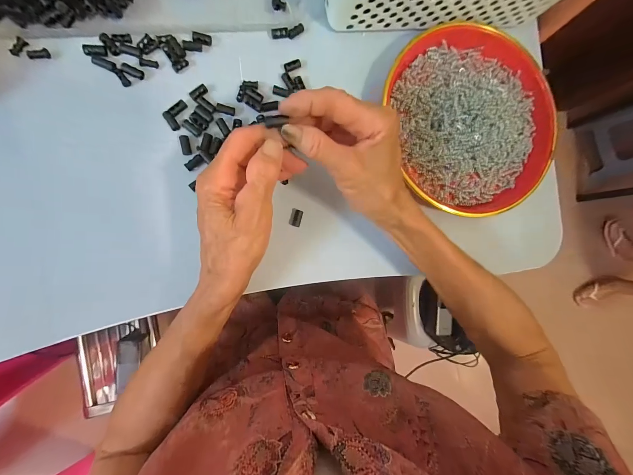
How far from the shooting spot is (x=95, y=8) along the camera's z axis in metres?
0.24

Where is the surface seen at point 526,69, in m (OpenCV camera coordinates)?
(0.261, -0.210, 0.333)

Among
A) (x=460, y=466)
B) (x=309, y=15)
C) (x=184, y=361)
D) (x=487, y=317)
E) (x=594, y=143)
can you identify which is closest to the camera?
(x=460, y=466)

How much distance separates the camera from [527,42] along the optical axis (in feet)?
1.19

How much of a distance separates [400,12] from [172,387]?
1.438 feet

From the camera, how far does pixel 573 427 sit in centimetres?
19.9

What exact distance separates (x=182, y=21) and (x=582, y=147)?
1.91 m

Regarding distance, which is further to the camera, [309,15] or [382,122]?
[309,15]

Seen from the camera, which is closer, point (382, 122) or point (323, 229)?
point (382, 122)

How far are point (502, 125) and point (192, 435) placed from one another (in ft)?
1.39

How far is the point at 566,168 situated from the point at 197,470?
2006mm

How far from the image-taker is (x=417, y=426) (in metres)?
0.21

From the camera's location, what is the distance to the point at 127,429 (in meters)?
0.24

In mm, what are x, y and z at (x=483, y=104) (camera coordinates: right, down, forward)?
(187, -150, 300)

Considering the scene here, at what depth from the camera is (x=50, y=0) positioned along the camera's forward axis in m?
0.23

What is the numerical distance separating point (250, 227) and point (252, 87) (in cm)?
18.6

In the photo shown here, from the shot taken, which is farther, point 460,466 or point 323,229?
point 323,229

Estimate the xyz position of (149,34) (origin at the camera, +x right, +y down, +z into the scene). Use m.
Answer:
(-0.165, -0.200, 0.265)

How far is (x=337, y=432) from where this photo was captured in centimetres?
17.5

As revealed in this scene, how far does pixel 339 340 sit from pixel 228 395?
0.15 metres

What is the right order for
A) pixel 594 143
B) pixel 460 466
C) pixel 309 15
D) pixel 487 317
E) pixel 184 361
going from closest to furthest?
pixel 460 466
pixel 184 361
pixel 487 317
pixel 309 15
pixel 594 143

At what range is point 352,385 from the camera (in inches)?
10.09

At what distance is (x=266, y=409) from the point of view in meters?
0.22
